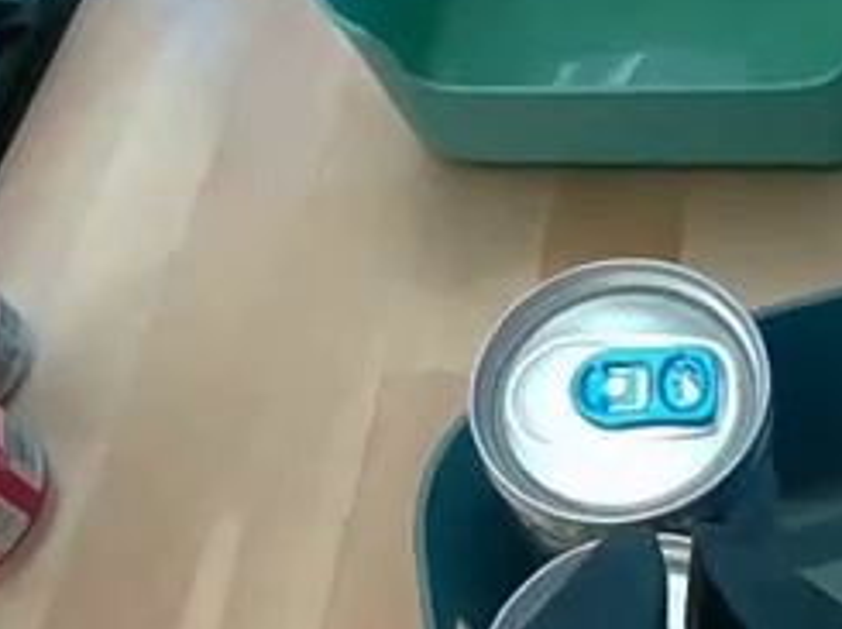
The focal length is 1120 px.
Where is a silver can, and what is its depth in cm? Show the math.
Pixel: (620, 369)
Edge pixels: (469, 424), (767, 373)
Apparent size = √((767 - 469)² + (424 - 373)²) = 302 px
Real size ≈ 5.2 cm
Depth = focal length · real size / apparent size = 1120 · 5.2 / 302 = 19.3 cm
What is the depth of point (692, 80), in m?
0.41
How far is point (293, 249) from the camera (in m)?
0.41
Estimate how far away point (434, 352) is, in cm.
37.2
